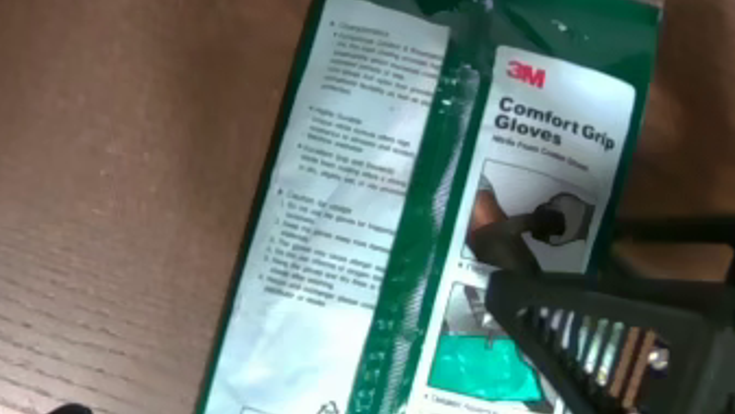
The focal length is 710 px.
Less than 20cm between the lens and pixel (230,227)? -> nope
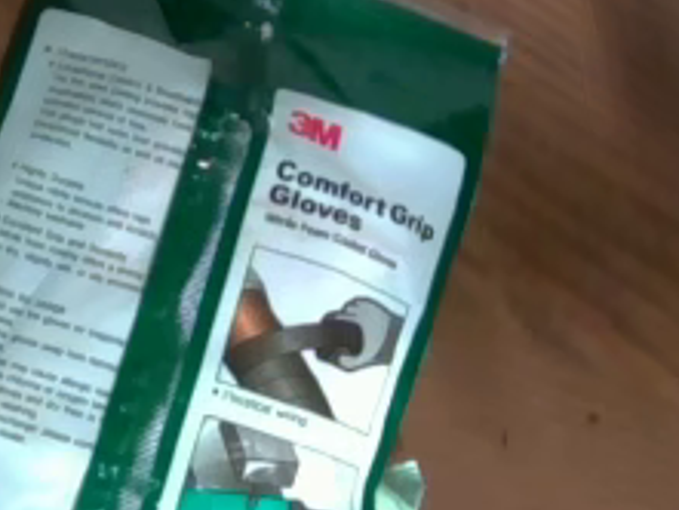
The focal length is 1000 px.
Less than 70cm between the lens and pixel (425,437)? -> yep
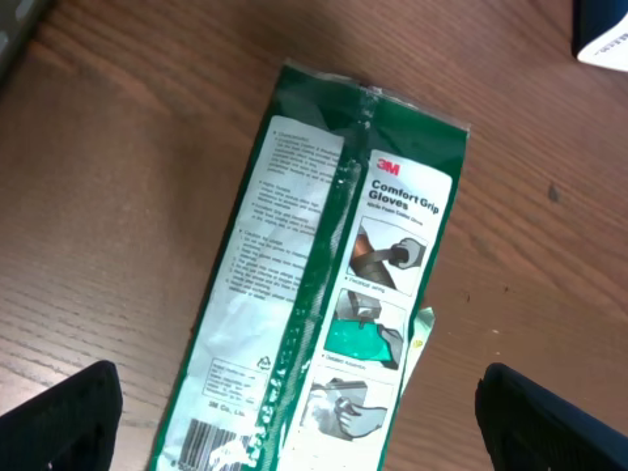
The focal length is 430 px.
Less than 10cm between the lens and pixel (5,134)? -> nope
